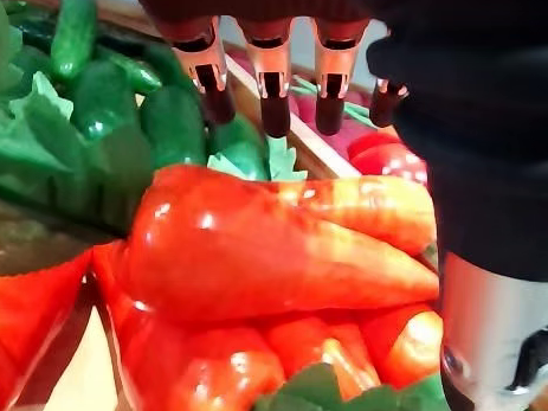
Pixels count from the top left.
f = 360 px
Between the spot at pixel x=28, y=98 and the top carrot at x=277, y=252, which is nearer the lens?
The spot at pixel x=28, y=98

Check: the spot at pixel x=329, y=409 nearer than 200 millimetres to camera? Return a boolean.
True

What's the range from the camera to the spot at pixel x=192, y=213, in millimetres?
109 millimetres

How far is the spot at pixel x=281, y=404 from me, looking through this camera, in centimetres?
10.5 centimetres

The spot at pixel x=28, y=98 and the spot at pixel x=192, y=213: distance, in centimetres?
4.6 centimetres

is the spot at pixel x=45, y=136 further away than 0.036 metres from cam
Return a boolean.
True

